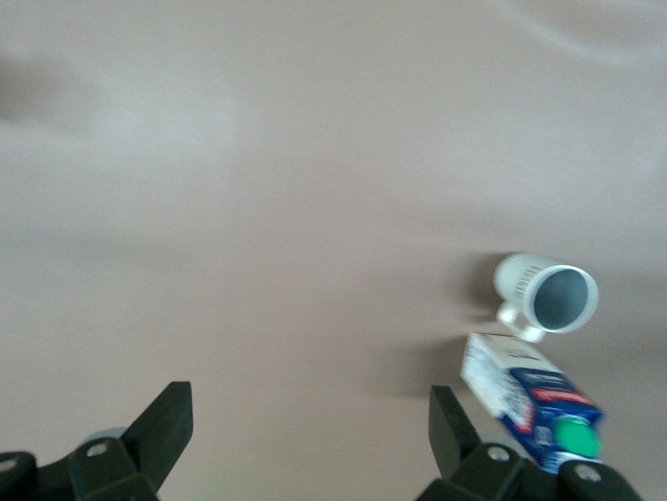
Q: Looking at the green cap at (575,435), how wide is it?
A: About 4.2 cm.
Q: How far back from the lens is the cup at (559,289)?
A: Roughly 52.5 cm from the viewpoint.
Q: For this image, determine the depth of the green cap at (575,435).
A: Somewhere near 38.9 cm.
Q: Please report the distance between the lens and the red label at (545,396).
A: Looks like 42.5 cm.
